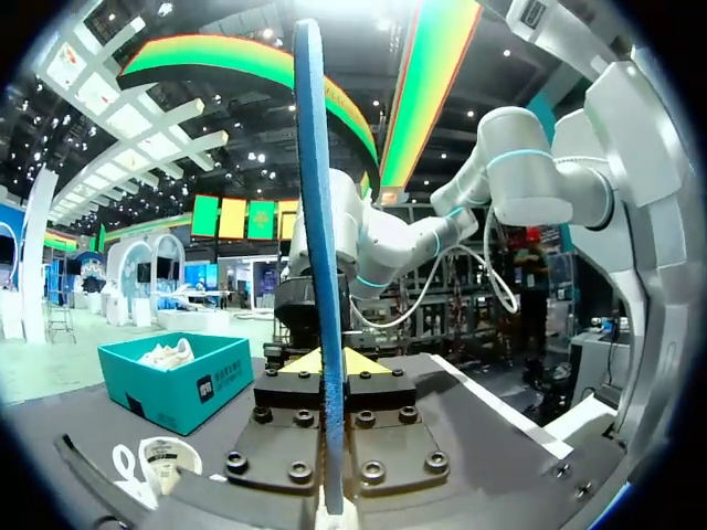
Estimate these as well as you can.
Please tell me the depth of point column 457, row 144 as seen from the camera.
A. 5.4 meters
B. 33.6 meters
C. 10.0 meters
D. 18.3 meters
Answer: A. 5.4 meters
Could you estimate how far point column 233, row 269 is from the camera?
A. 6.5 meters
B. 3.3 meters
Answer: A. 6.5 meters
Where along the depth axis is point column 408, row 190, counting from the camera?
A. 3.0 meters
B. 7.1 meters
C. 4.6 meters
D. 11.0 meters
Answer: B. 7.1 meters
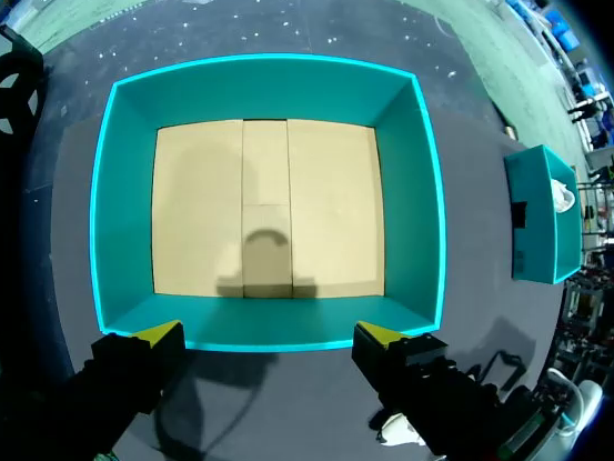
Please tell me the depth of point column 329, row 293 as seen from the camera.
A. 0.2 meters
B. 0.3 meters
Answer: B. 0.3 meters
Could you estimate how far point column 122, row 220 is from the camera?
Answer: 0.2 meters
Where along the depth axis is point column 204, row 117, counting from the camera?
A. 0.3 meters
B. 0.6 meters
C. 0.1 meters
Answer: A. 0.3 meters
